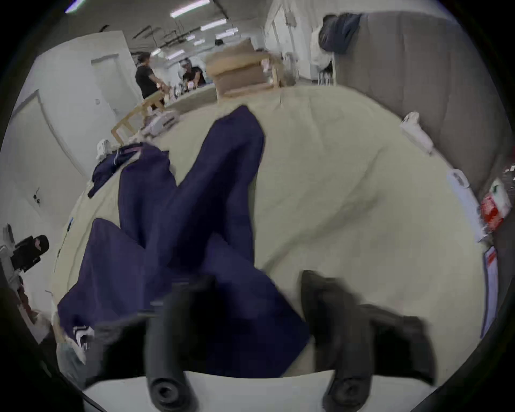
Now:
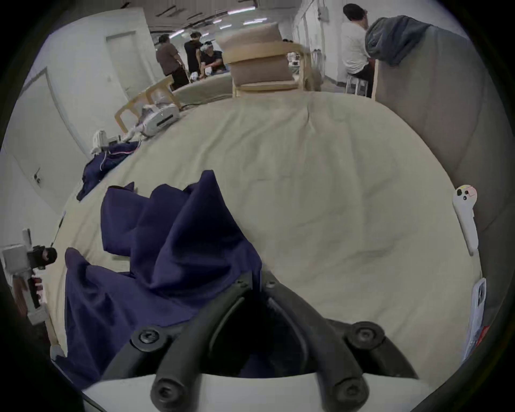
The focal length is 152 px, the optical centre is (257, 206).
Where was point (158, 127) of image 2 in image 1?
[163, 127]
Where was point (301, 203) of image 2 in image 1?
[277, 137]
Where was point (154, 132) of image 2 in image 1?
[159, 132]
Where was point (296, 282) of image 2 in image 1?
[280, 166]
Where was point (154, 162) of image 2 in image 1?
[166, 147]
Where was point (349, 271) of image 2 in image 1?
[314, 157]
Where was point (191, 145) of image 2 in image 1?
[196, 130]
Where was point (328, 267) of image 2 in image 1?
[299, 157]
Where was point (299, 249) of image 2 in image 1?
[279, 153]
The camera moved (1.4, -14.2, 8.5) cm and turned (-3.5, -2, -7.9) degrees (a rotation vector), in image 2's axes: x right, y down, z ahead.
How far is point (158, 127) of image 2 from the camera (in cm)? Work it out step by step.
Same point in image 1: (163, 127)
Lens distortion: too large to triangulate
Depth ≈ 44.8 cm
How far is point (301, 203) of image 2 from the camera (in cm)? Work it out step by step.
Same point in image 1: (277, 137)
Lens distortion: too large to triangulate
Depth ≈ 18.3 cm
